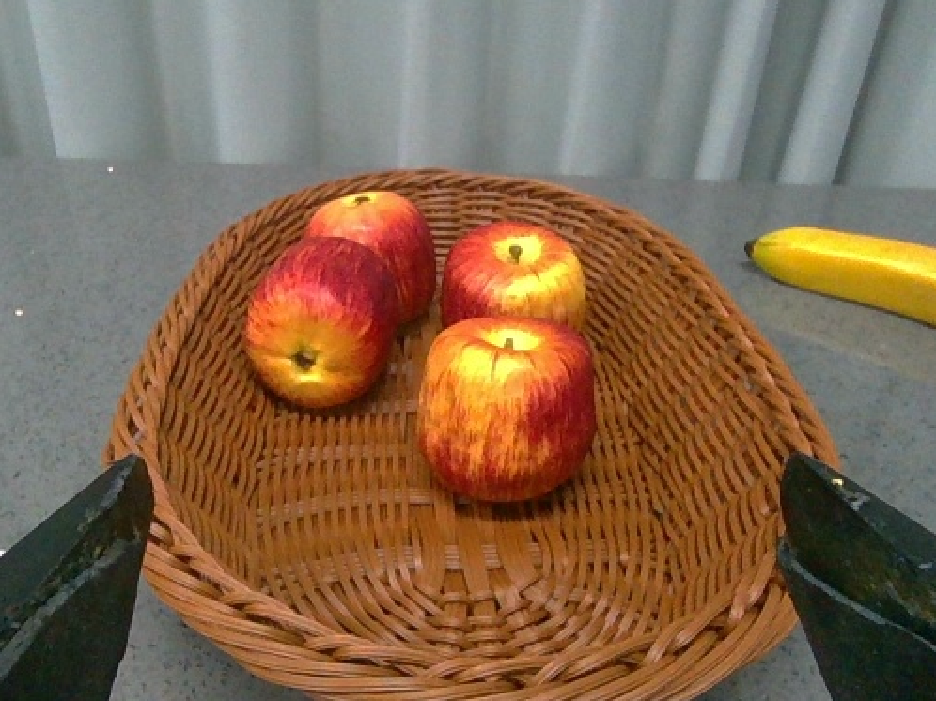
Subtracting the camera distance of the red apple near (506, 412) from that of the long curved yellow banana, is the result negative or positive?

positive

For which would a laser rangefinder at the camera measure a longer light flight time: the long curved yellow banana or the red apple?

the long curved yellow banana

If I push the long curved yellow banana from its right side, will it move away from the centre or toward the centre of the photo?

toward the centre

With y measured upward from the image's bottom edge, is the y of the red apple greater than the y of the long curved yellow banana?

no

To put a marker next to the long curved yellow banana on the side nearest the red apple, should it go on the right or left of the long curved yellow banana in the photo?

left

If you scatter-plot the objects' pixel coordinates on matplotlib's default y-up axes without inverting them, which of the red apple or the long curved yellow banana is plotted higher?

the red apple

